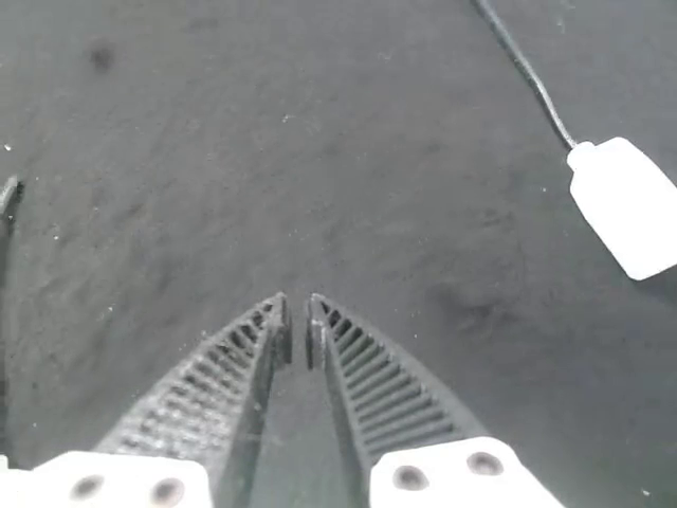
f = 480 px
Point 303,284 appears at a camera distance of 20.5 centimeters.
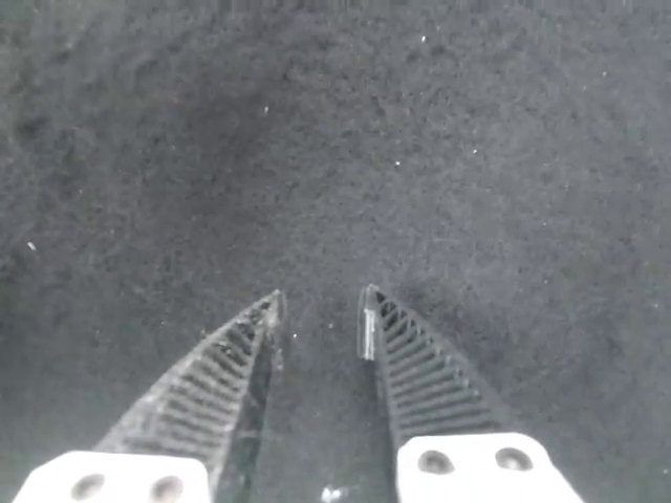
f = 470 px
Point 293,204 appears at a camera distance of 14.6 centimeters.
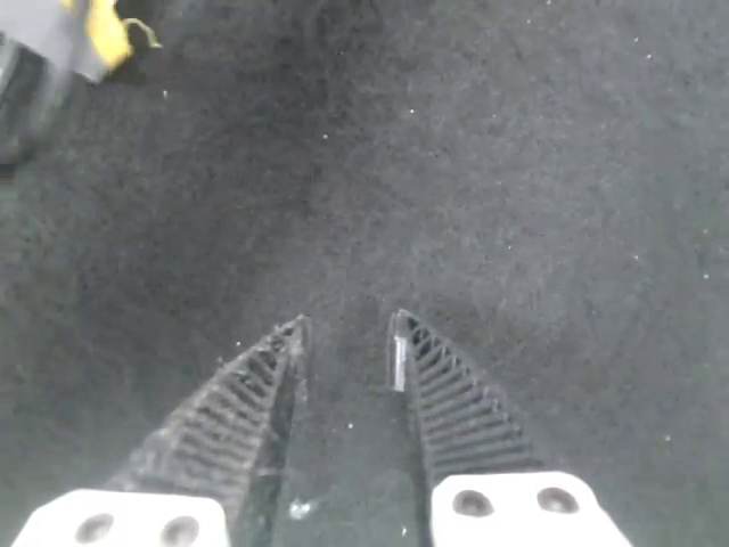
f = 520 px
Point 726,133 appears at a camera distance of 14.7 centimeters.
